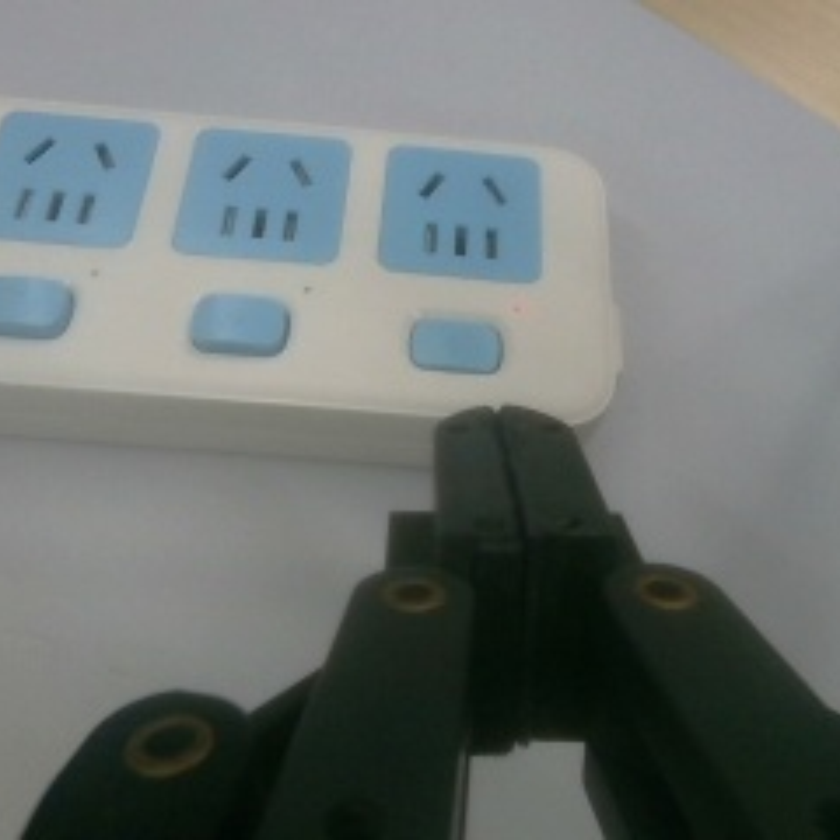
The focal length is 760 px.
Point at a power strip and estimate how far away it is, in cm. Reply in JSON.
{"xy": [68, 271], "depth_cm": 15.0}
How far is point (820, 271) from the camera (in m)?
0.203
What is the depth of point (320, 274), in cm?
15.4
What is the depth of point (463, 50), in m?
0.226
